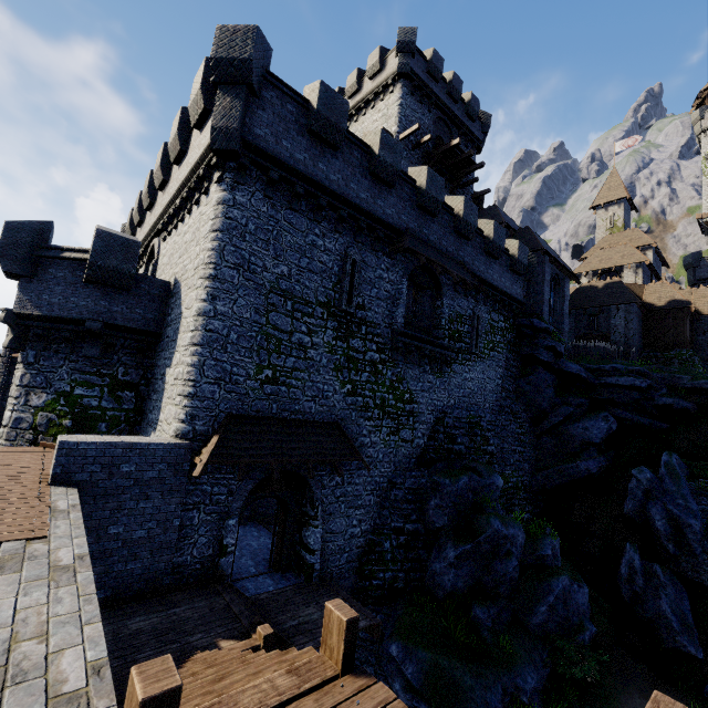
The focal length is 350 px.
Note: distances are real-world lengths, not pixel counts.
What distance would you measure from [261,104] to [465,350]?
1436 cm

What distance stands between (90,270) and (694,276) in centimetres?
6024

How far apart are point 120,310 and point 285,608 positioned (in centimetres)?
1152

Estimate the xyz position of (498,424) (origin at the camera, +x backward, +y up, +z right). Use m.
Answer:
(-20.75, -4.12, 8.46)

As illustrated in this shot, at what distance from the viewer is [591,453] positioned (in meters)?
21.9

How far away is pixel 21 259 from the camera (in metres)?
12.6

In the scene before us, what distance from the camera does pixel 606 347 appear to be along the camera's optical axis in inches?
1113

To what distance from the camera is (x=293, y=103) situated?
482 inches

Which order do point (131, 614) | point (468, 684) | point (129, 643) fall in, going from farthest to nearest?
point (468, 684) > point (131, 614) > point (129, 643)

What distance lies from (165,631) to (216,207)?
11.4m

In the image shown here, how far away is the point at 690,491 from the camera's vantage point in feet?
60.4

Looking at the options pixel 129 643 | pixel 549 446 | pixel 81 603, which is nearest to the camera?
pixel 81 603

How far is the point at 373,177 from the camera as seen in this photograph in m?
14.6

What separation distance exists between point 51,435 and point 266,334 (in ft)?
27.7

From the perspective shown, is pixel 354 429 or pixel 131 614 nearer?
pixel 131 614

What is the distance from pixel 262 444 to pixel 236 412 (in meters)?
1.30

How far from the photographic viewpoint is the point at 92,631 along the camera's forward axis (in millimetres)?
3736

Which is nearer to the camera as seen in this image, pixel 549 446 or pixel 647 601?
pixel 647 601

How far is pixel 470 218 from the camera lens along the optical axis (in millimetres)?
18359

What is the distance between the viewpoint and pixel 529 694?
36.1 ft

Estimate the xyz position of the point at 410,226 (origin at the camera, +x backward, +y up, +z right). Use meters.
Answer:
(-16.08, 5.80, 2.59)

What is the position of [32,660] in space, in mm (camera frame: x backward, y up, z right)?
(-3270, -2835, -2968)

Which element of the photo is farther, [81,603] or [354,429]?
[354,429]
